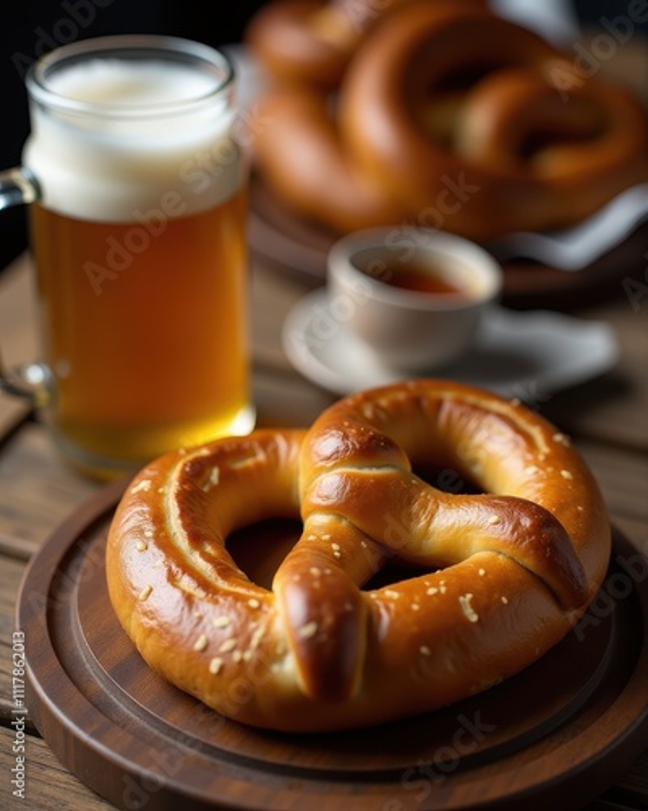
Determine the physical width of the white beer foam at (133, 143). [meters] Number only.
0.073

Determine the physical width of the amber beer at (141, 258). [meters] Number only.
0.075

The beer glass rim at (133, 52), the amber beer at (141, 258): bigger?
amber beer

